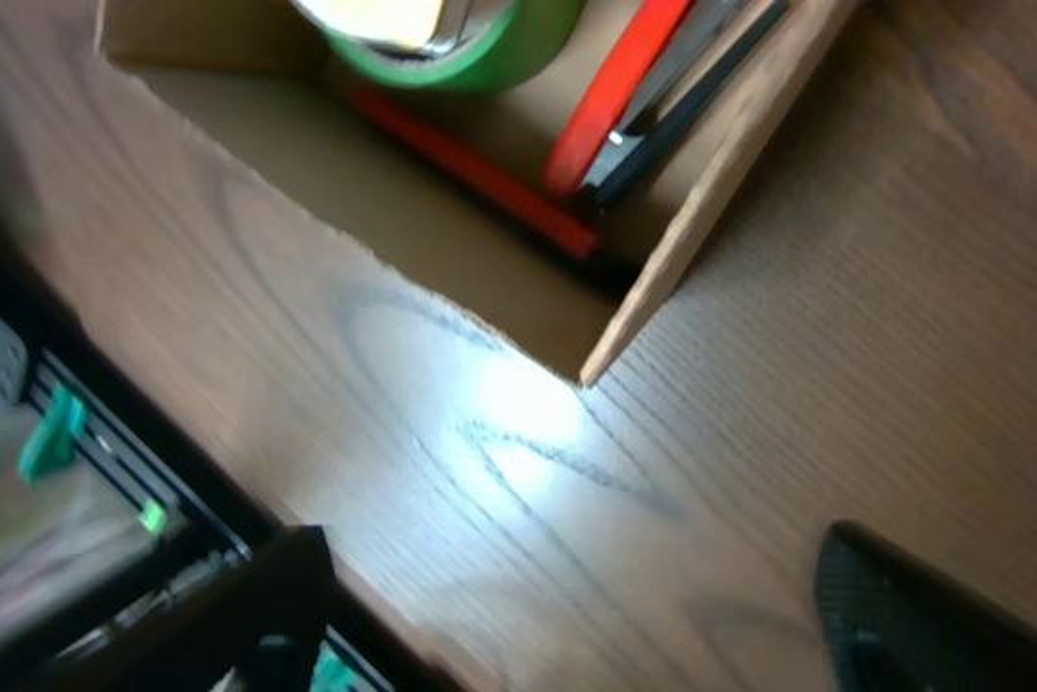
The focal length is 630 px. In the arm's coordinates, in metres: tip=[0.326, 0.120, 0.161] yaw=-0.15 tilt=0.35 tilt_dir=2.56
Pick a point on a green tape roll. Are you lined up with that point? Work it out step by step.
Green tape roll: at (513, 49)
Spot straight below the gripper: (706, 314)
Error right in the picture: about -0.066 m
Error up in the picture: about 0.097 m
Picture right, in the arm's axes = (cos(yaw), sin(yaw)) = (cos(-0.15), sin(-0.15)) = (0.989, -0.149)
Picture up, in the arm's axes = (-sin(yaw), cos(yaw)) = (0.149, 0.989)
Move = error right * picture right + error up * picture up = -0.066 * (0.989, -0.149) + 0.097 * (0.149, 0.989) = (-0.051, 0.106) m
Target = tip + move = (0.326, 0.120) + (-0.051, 0.106) = (0.275, 0.226) m
Length of the move = sqrt((-0.051)^2 + 0.106^2) = 0.118 m
Lined up (within 0.02 m)? 0.118 >= 0.02, so no
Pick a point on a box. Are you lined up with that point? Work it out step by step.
Box: at (227, 56)
Spot straight below the gripper: (706, 314)
Error right in the picture: about -0.179 m
Error up in the picture: about 0.097 m
Picture right, in the arm's axes = (cos(yaw), sin(yaw)) = (cos(-0.15), sin(-0.15)) = (0.989, -0.149)
Picture up, in the arm's axes = (-sin(yaw), cos(yaw)) = (0.149, 0.989)
Move = error right * picture right + error up * picture up = -0.179 * (0.989, -0.149) + 0.097 * (0.149, 0.989) = (-0.163, 0.123) m
Target = tip + move = (0.326, 0.120) + (-0.163, 0.123) = (0.163, 0.243) m
Length of the move = sqrt((-0.163)^2 + 0.123^2) = 0.204 m
Lined up (within 0.02 m)? 0.204 >= 0.02, so no
